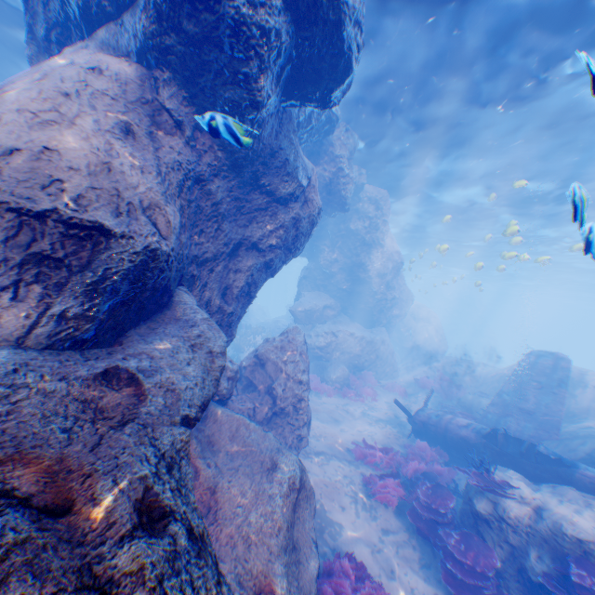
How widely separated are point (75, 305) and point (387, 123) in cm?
1380

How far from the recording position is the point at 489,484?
24.4 feet

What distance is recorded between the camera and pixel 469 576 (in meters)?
6.37

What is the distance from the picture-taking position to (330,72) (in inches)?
233

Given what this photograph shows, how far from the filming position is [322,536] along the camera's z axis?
7.21m

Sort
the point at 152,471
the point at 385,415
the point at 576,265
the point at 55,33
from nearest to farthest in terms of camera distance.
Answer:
the point at 152,471, the point at 55,33, the point at 385,415, the point at 576,265

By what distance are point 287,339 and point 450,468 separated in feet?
23.7

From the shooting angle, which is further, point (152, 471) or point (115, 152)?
point (115, 152)

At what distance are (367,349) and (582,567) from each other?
13946 millimetres

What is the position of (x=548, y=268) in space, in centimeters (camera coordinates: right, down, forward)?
(2892, -338, 3434)

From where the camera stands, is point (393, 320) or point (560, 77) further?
point (393, 320)

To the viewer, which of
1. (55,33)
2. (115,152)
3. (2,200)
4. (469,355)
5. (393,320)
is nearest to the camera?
(2,200)

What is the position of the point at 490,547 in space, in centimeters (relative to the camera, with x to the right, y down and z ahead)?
(442, 572, 682)

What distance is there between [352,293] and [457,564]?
16.0 metres

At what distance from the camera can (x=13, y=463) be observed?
202cm

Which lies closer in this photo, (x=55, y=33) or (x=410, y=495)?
(x=55, y=33)

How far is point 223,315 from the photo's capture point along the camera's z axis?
24.0 feet

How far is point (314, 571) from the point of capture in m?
5.65

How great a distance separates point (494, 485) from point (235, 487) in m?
6.50

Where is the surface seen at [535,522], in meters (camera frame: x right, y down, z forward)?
(5.35, 5.06, 6.70)

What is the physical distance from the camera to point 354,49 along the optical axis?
19.1ft

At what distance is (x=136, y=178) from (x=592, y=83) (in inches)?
193

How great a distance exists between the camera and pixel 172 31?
4754mm
